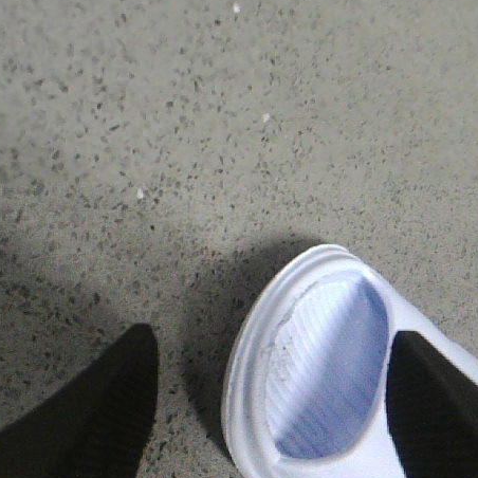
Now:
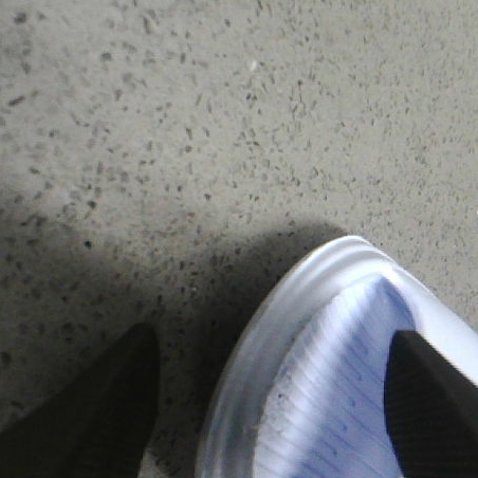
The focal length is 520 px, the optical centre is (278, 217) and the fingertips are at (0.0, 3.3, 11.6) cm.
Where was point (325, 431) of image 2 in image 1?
[319, 390]
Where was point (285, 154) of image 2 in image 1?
[288, 183]
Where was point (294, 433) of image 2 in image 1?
[294, 388]
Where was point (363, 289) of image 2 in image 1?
[346, 282]
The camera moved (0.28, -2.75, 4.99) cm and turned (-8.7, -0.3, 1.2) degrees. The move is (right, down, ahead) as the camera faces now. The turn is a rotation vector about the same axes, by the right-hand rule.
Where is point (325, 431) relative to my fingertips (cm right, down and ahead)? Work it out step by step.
Match in image 1: (319, 390)
Lens distortion: small
Corrected for the turn = (319, 390) rotated by (8.7, 0.3, -1.2) degrees = (323, 305)
Parallax in y = 305 - 431 = -126 px
Pixels from centre = 305 - 217 = 88 px
Depth = (focal length * move down - pixels from centre * move ahead) / parallax = (520 * (-2.75) - 88 * 4.99) / (-126) = (-1430 - 439.12) / (-126) = -1869.12 / (-126) = 14.8 cm
Right of the camera = (x - centre x) * depth / focal length = (325 - 278) * 14.8 / 520 = 1.3 cm
Down from the camera = (y - centre y) * depth / focal length = (431 - 217) * 14.8 / 520 = 6.1 cm
Offset = (right, down, depth) - fingertips = (1.3, 6.1, 14.8) - (0.0, 3.3, 11.6) = (1.3, 2.8, 3.2) cm
Between the fingers? no
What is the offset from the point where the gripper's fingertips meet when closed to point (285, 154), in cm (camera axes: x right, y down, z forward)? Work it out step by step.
Match in image 1: (288, 183)
Lens distortion: small
Corrected for the turn = (288, 183) rotated by (8.7, 0.3, -1.2) degrees = (289, 102)
Parallax in y = 102 - 154 = -52 px
Pixels from centre = 102 - 217 = -115 px
Depth = (focal length * move down - pixels from centre * move ahead) / parallax = (520 * (-2.75) - (-115) * 4.99) / (-52) = (-1430 - (-573.85)) / (-52) = -856.15 / (-52) = 16.5 cm
Right of the camera = (x - centre x) * depth / focal length = (285 - 278) * 16.5 / 520 = 0.2 cm
Down from the camera = (y - centre y) * depth / focal length = (154 - 217) * 16.5 / 520 = -2.0 cm
Offset = (right, down, depth) - fingertips = (0.2, -2.0, 16.5) - (0.0, 3.3, 11.6) = (0.2, -5.3, 4.9) cm
Between the fingers? no
